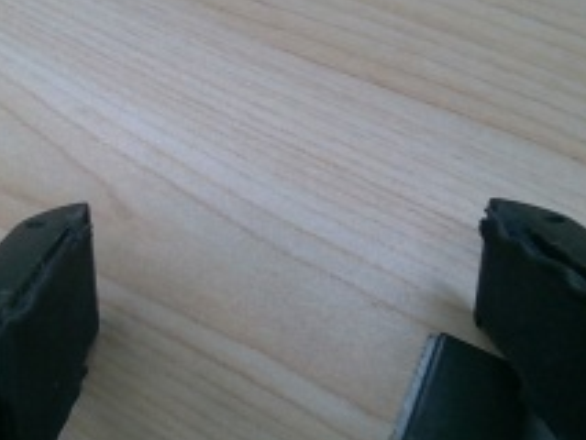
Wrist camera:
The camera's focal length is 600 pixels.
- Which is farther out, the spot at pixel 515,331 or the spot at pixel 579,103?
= spot at pixel 579,103
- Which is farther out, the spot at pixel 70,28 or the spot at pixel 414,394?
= spot at pixel 70,28
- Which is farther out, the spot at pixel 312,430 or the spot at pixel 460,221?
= spot at pixel 460,221
